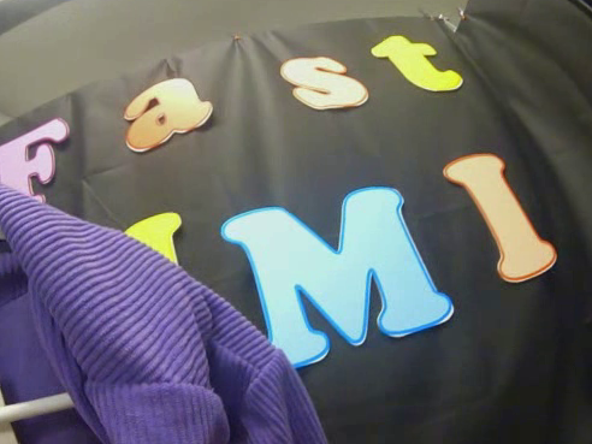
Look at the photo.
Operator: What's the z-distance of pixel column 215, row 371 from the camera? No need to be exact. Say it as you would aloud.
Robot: Fifteen centimetres.
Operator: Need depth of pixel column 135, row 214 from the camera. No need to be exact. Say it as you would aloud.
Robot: Seventy-six centimetres.
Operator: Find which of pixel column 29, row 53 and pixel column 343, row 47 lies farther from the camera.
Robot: Pixel column 29, row 53.
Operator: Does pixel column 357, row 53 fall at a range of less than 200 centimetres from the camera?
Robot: Yes.
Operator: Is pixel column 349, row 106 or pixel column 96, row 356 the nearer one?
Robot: Pixel column 96, row 356.
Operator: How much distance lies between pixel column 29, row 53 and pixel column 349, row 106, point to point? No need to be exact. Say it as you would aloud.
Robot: Two hundred ten centimetres.
